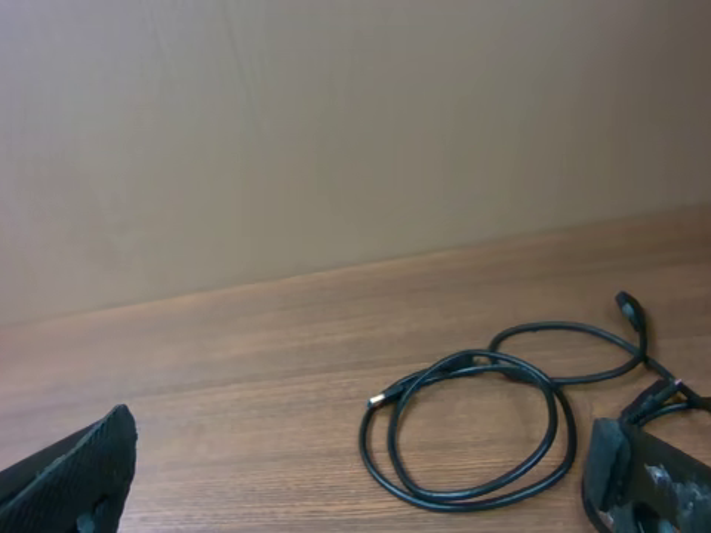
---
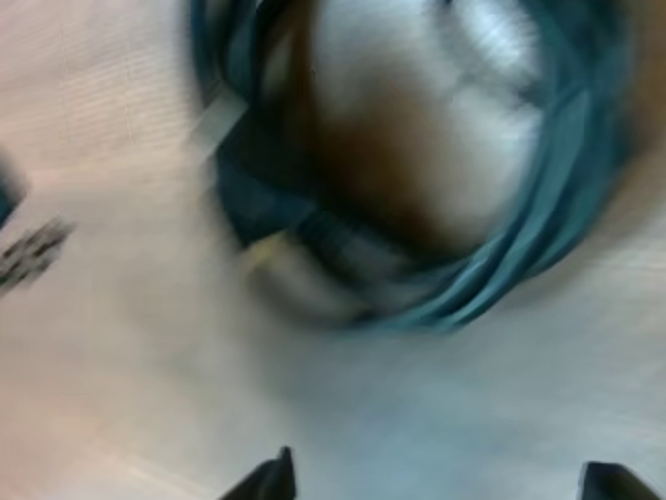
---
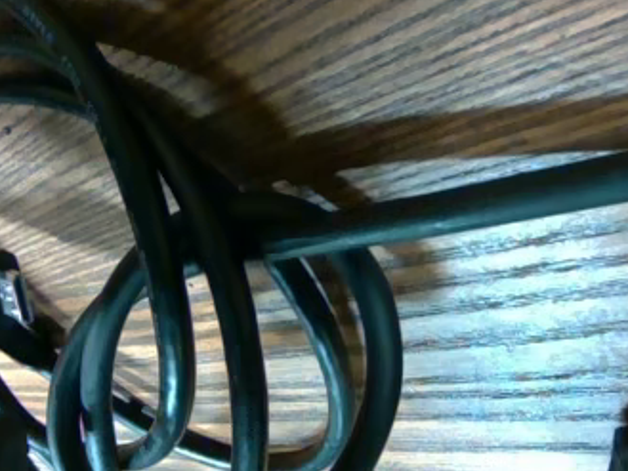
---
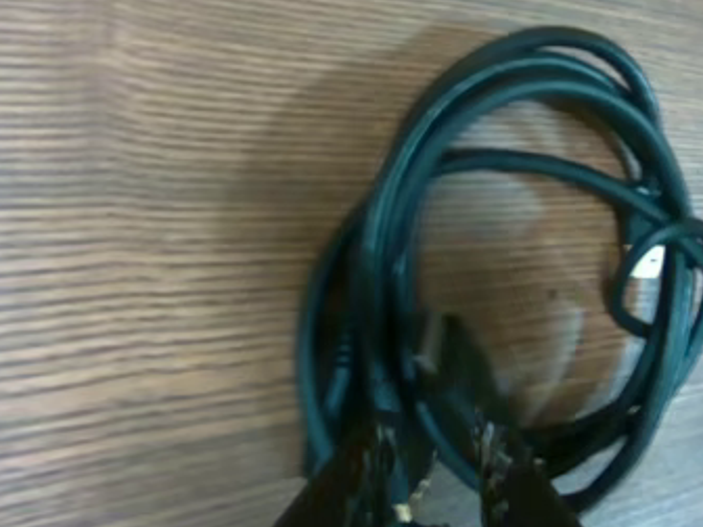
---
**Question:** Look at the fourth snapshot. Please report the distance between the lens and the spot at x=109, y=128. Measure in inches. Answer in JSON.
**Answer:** {"answer_in": 5.7}

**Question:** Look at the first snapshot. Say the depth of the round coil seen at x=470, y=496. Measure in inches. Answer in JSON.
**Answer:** {"answer_in": 11.4}

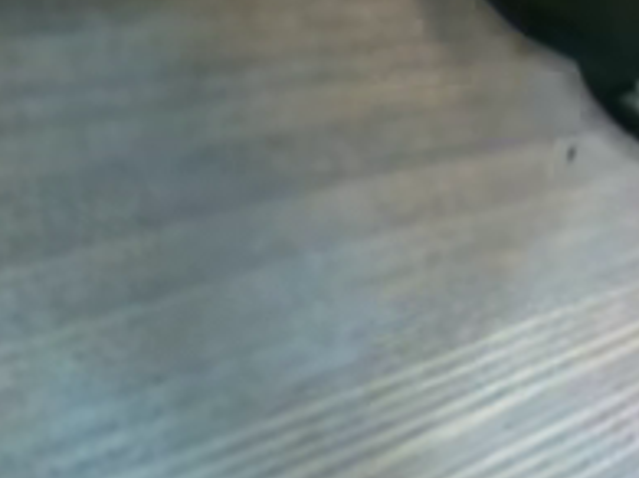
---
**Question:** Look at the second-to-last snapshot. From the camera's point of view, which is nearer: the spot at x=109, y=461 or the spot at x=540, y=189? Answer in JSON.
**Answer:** {"answer": "spot at x=109, y=461"}

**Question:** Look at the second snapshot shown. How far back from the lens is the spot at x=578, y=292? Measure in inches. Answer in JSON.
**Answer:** {"answer_in": 5.8}

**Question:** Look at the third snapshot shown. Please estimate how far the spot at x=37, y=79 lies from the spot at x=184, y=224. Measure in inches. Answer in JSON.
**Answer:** {"answer_in": 1.7}

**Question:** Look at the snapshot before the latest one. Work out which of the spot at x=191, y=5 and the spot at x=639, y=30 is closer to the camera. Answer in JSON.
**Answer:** {"answer": "spot at x=191, y=5"}

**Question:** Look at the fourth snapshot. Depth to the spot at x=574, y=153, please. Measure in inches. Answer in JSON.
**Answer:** {"answer_in": 7.9}

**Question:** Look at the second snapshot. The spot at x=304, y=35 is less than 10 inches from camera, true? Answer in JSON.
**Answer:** {"answer": true}

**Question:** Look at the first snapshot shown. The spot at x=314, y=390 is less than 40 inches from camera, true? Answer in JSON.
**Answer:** {"answer": true}

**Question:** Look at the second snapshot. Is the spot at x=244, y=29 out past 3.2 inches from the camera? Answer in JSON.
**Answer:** {"answer": true}

